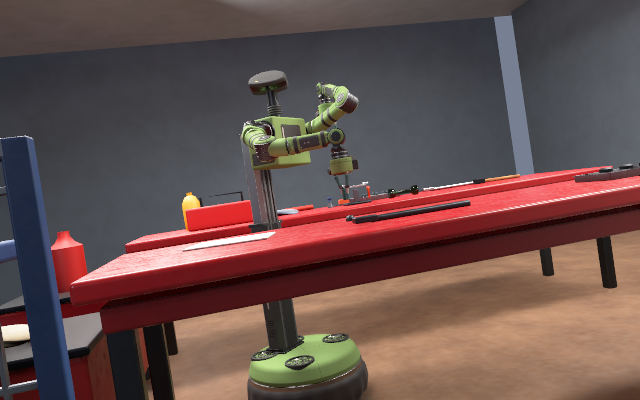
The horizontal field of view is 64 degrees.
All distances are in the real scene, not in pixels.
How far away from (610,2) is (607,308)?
5.127 m

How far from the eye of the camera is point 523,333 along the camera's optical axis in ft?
9.667

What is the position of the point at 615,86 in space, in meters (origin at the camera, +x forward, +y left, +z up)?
(6.744, -3.905, 1.500)

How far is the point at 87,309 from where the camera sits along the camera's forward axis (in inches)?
103.14

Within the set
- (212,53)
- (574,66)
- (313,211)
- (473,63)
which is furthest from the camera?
(473,63)

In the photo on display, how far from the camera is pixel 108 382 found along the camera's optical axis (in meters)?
1.690

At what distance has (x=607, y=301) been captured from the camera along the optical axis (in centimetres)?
331.5

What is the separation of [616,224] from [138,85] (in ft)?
24.345

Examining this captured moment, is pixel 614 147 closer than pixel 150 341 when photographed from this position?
No

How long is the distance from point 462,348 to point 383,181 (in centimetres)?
587.2

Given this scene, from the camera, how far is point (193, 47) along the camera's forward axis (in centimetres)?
796.5

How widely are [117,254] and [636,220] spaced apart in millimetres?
7319

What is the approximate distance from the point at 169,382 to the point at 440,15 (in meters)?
7.734

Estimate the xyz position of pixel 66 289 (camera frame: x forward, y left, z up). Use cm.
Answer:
(278.5, 138.3, -48.8)

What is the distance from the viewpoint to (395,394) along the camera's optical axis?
7.794 feet

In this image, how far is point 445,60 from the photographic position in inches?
349.83

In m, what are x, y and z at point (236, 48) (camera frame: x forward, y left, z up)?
(8.109, 1.327, 2.407)

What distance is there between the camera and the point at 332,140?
74.28 inches

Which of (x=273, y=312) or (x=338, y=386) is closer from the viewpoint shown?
(x=338, y=386)

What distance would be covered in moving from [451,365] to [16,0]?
570.7 centimetres

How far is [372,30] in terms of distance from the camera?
8.605m

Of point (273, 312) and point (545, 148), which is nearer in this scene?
point (273, 312)

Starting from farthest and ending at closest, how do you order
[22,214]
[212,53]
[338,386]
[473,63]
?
[473,63] → [212,53] → [338,386] → [22,214]
